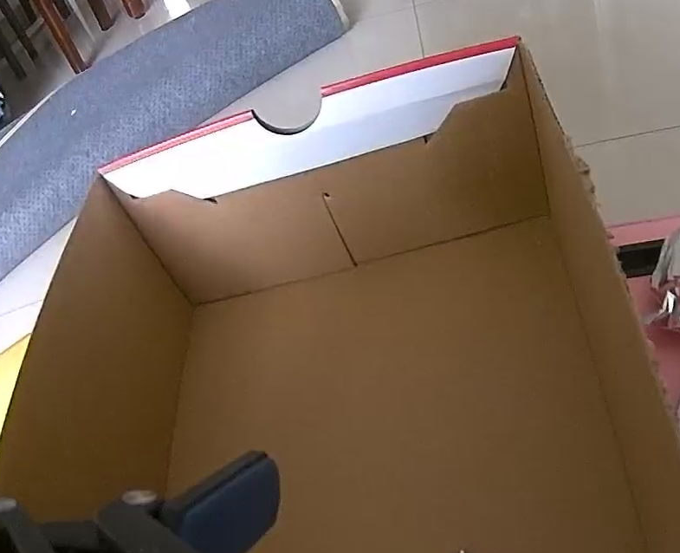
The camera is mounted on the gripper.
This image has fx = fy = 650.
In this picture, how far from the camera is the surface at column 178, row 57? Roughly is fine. 45 in
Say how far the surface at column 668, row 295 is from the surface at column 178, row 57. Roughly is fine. 43 in
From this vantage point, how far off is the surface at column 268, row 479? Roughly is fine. 5 in
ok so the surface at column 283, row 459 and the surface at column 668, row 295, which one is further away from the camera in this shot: the surface at column 283, row 459
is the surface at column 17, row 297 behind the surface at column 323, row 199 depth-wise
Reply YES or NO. YES
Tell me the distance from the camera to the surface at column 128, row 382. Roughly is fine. 12 in
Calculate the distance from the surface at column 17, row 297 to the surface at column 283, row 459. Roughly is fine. 34 in
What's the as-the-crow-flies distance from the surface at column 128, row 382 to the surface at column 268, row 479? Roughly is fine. 8 in
